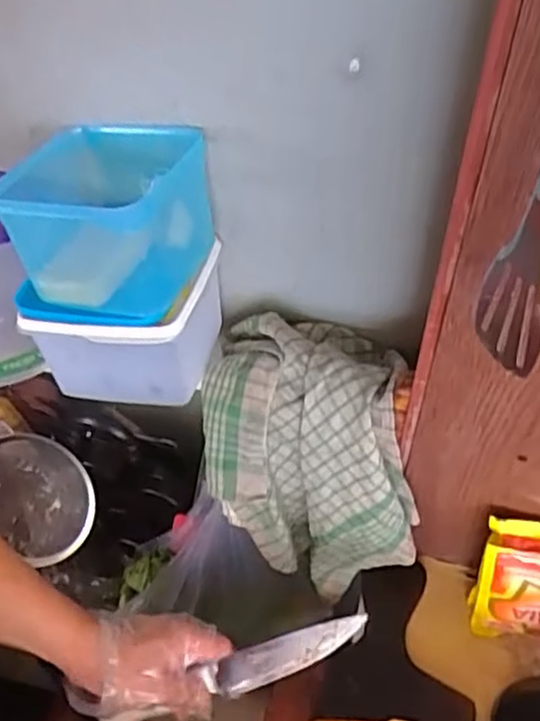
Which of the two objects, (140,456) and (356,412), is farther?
(140,456)

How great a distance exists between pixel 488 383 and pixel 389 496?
0.511 feet

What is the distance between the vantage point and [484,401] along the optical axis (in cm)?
48.2

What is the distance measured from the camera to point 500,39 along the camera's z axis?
304 mm

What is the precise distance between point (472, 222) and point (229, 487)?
1.034ft

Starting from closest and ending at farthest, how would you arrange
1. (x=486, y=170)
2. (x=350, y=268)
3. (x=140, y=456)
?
(x=486, y=170) → (x=350, y=268) → (x=140, y=456)

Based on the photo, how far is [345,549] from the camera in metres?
0.63

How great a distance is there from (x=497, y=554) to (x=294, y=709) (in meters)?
0.22

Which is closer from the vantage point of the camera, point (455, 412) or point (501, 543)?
point (455, 412)

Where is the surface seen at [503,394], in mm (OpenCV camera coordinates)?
(161, 24, 470)

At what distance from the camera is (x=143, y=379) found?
0.57 metres

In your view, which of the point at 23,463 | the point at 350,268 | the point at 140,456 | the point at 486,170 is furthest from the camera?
the point at 23,463

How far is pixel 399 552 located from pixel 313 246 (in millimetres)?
286

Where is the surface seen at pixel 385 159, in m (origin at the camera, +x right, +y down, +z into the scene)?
(0.089, -0.155, 0.535)

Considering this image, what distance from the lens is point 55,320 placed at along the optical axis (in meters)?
0.53

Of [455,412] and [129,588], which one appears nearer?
[455,412]

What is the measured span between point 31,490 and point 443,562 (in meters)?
0.48

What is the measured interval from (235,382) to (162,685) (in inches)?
9.77

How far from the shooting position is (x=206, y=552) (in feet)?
2.43

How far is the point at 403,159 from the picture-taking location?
0.53m

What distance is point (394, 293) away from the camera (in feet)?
2.11

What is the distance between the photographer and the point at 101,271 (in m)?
0.50

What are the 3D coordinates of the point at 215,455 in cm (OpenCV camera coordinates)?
(-4.7, 8.3, 58.9)
